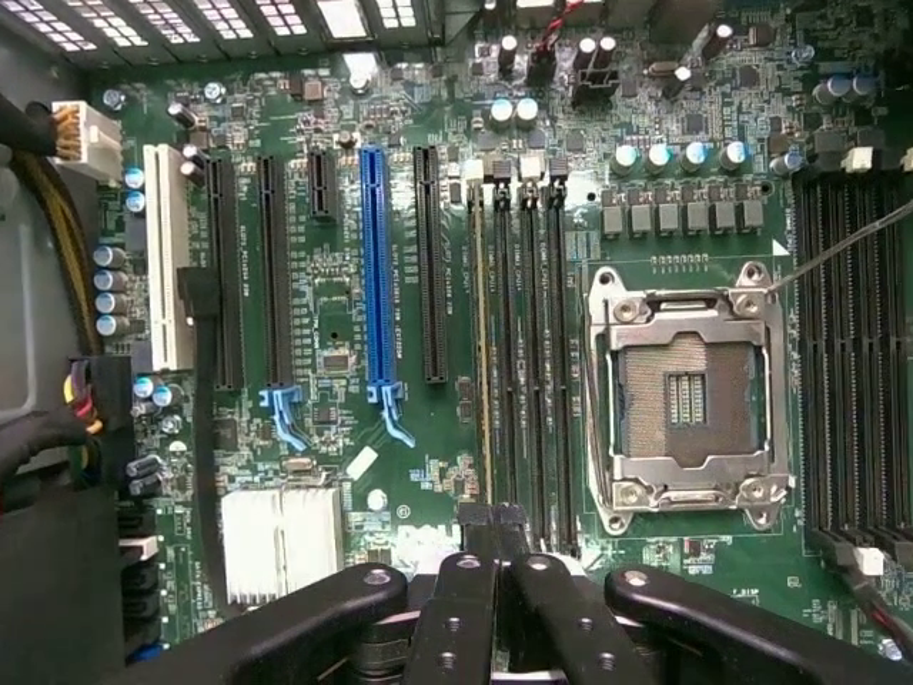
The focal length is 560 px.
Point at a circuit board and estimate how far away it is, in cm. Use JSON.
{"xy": [752, 99], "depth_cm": 21.5}
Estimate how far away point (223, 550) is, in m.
0.223
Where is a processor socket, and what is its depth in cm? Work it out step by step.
Pixel: (686, 364)
Edges: (683, 291), (691, 509)
Apparent size = √((691 − 683)² + (509 − 291)²) = 218 px
True size ≈ 8.3 cm
Distance from the camera = focal length × true size ÷ apparent size = 560 × 8.3 ÷ 218 = 21.3 cm
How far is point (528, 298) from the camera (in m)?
0.218
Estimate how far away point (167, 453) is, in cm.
22.7
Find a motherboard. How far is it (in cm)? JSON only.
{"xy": [495, 257], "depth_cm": 21.8}
